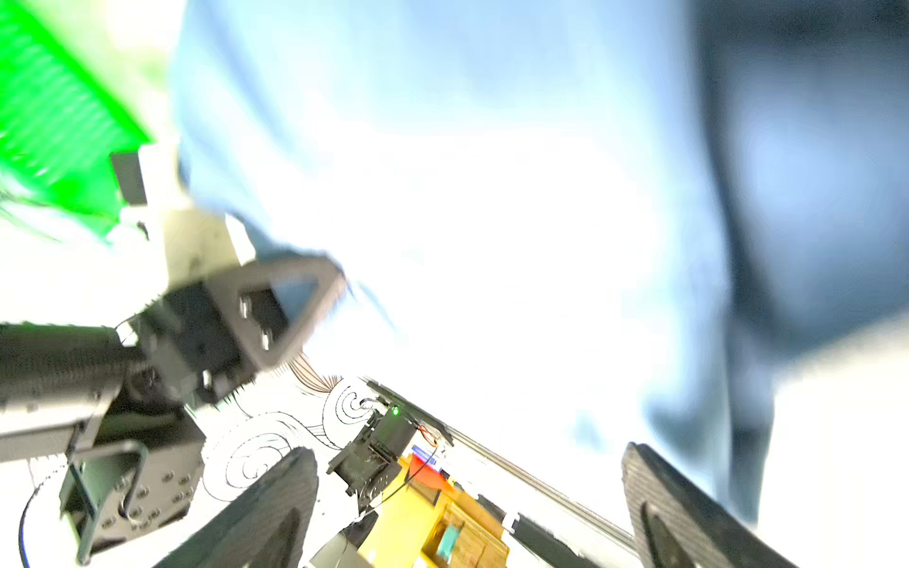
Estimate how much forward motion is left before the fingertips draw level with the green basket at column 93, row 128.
24.1 centimeters.
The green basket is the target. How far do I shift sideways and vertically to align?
Left 32.8 centimeters, up 7.4 centimeters.
